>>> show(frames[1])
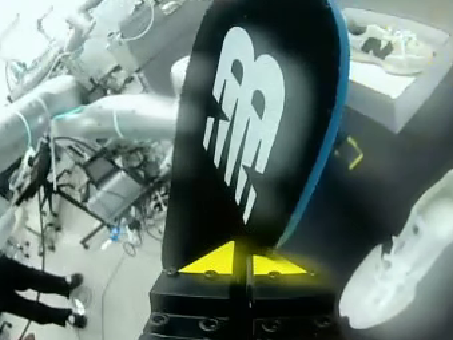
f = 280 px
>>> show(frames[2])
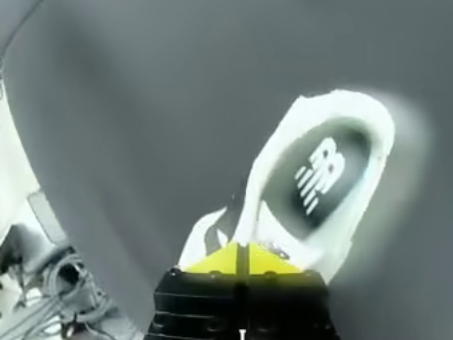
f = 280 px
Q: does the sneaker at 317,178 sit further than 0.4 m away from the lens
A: No.
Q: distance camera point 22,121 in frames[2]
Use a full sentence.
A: The z-distance from the camera to point 22,121 in frames[2] is 0.33 m.
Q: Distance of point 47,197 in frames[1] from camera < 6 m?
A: Yes.
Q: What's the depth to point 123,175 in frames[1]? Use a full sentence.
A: The estimated depth of point 123,175 in frames[1] from the camera is 1.90 m.
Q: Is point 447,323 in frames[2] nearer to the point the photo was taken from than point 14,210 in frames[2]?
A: Yes.
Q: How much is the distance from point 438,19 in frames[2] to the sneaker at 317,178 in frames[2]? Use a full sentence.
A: The real-world distance between point 438,19 in frames[2] and the sneaker at 317,178 in frames[2] is approximately 0.24 m.
